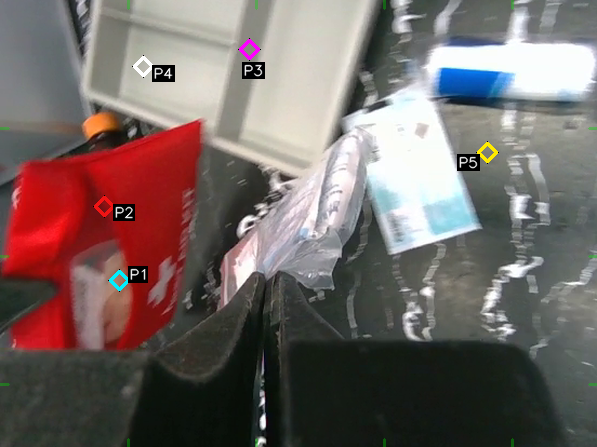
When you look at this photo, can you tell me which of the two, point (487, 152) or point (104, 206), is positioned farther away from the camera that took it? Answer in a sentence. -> Point (487, 152) lies farther out.
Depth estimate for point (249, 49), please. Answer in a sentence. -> That's 306 mm.
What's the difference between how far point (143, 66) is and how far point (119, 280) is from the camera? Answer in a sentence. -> Point (143, 66) sits 117 mm further back.
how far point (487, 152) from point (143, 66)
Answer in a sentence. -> That's roughly 292 mm.
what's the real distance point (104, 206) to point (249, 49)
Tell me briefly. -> Estimated: 157 mm.
